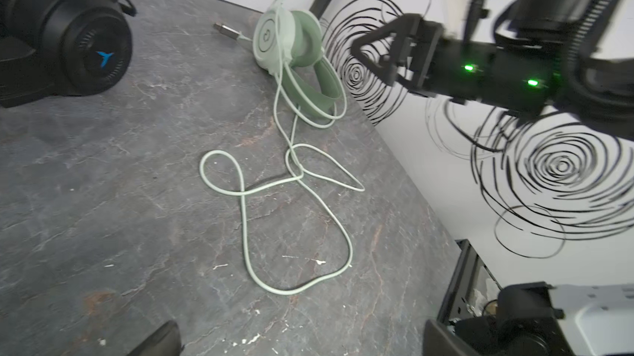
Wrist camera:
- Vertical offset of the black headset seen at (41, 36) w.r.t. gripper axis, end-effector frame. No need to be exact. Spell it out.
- up by one hundred one millimetres
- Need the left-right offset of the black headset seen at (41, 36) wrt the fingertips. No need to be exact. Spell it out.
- left by one hundred ninety-eight millimetres
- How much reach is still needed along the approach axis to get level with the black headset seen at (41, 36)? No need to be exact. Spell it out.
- one hundred sixty-two millimetres
